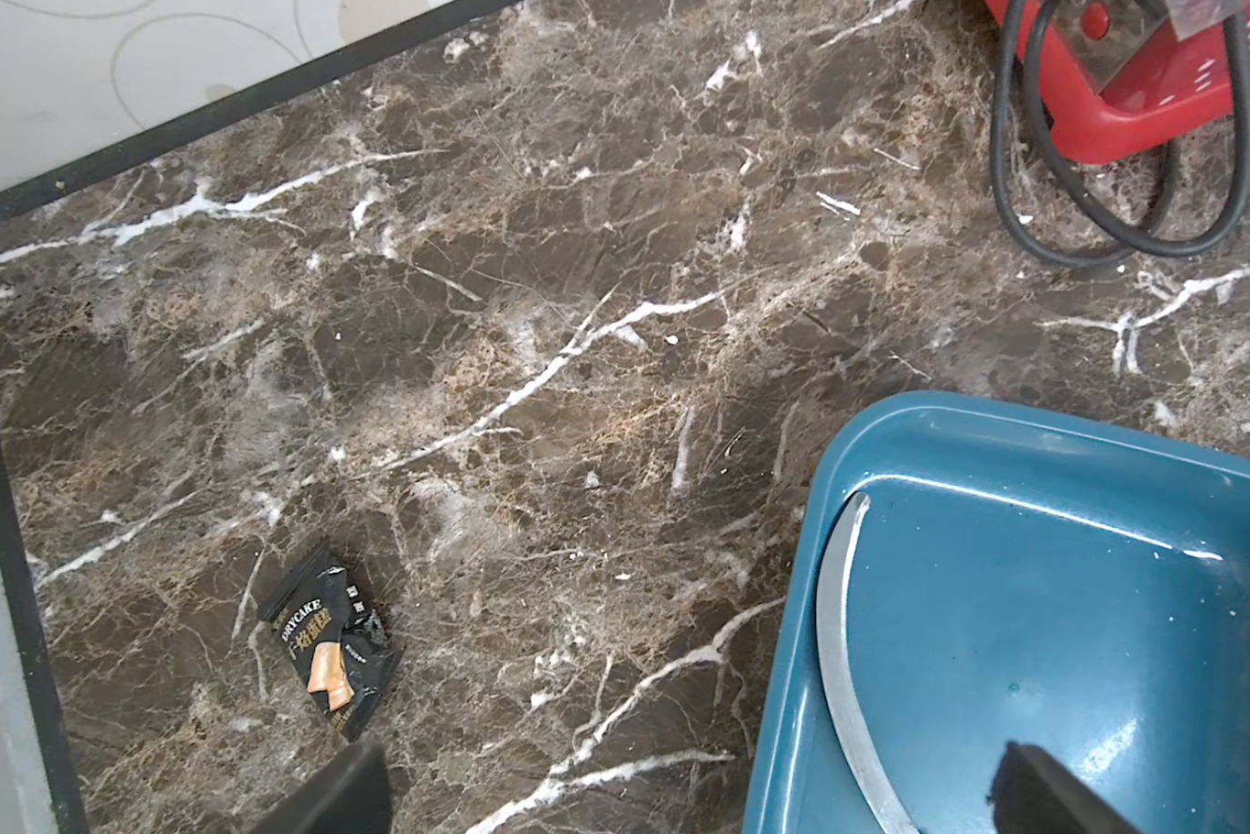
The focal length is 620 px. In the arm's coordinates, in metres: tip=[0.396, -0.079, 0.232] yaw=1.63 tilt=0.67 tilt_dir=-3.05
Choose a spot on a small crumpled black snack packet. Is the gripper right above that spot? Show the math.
Small crumpled black snack packet: at (326, 641)
Spot straight below the gripper: (708, 624)
Gap right in the picture ~ -0.183 m
Gap up in the picture ~ -0.004 m
Picture right, in the arm's axes = (cos(yaw), sin(yaw)) = (cos(1.63), sin(1.63)) = (-0.059, 0.998)
Picture up, in the arm's axes = (-sin(yaw), cos(yaw)) = (-0.998, -0.059)
Move = gap right * picture right + gap up * picture up = -0.183 * (-0.059, 0.998) + (-0.004) * (-0.998, -0.059) = (0.015, -0.182) m
New position = tip + move = (0.396, -0.079) + (0.015, -0.182) = (0.411, -0.261) m
Length of the move = sqrt(0.015**2 + (-0.182)**2) = 0.183 m
Lined up (within 0.02 m)? 0.183 >= 0.02, so no
